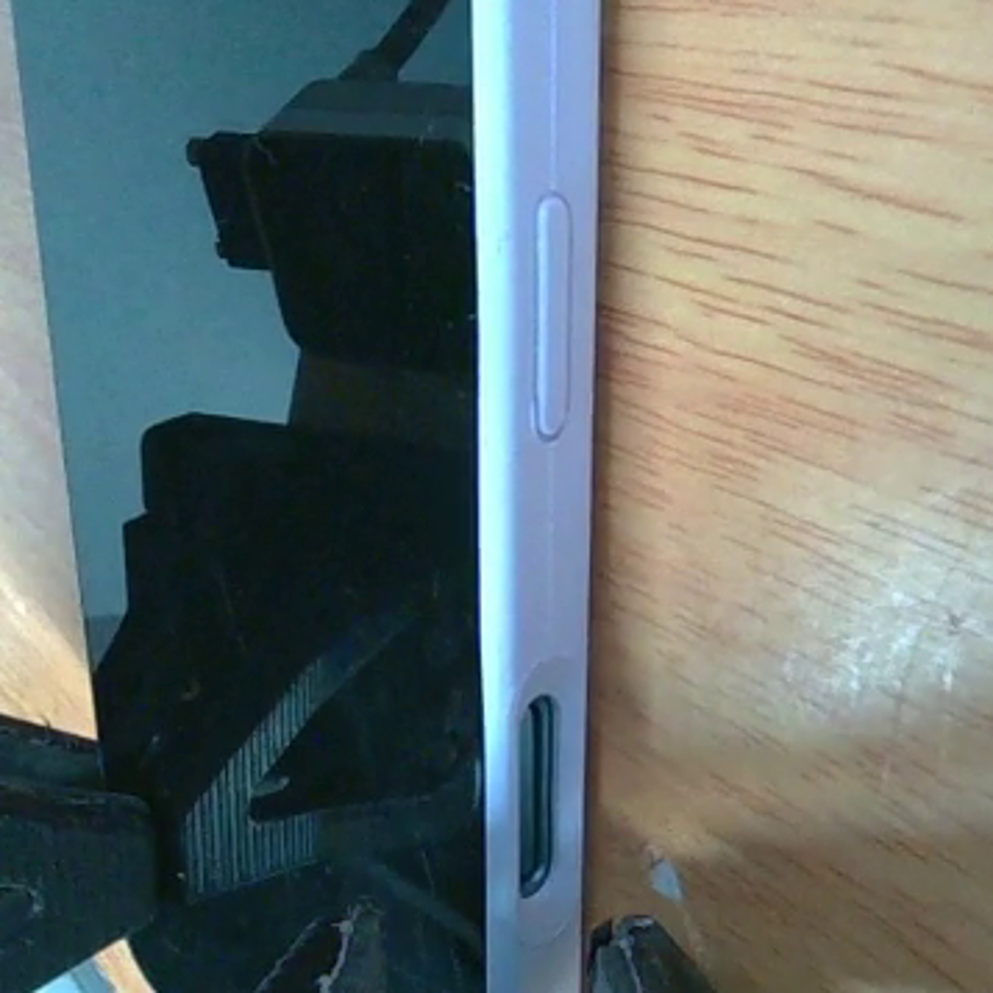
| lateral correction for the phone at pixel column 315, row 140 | left: 15 mm |
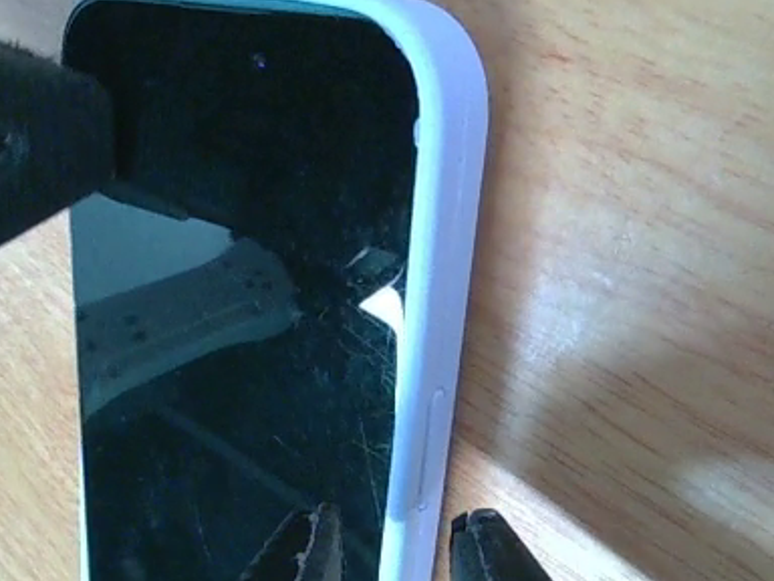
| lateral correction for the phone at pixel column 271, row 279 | left: 18 mm |
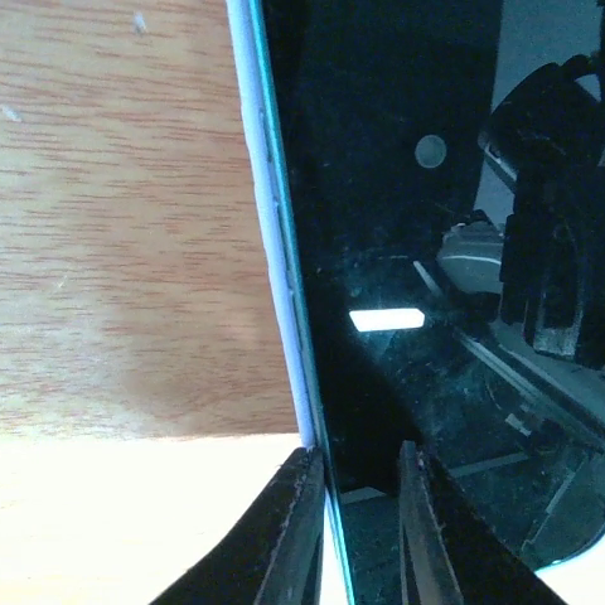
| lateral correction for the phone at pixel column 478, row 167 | right: 19 mm |
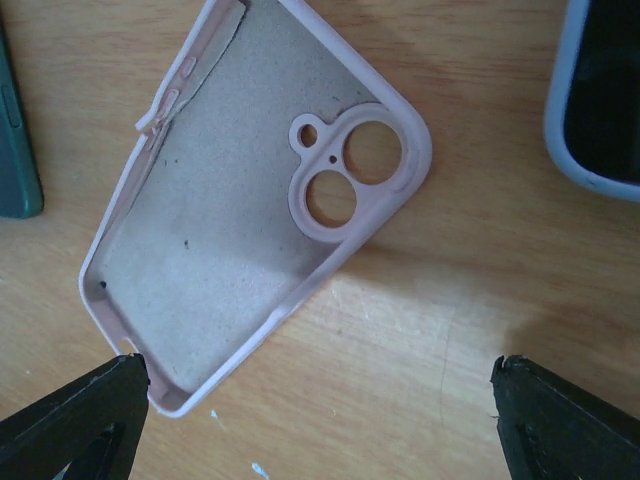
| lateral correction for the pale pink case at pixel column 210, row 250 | left: 39 mm |
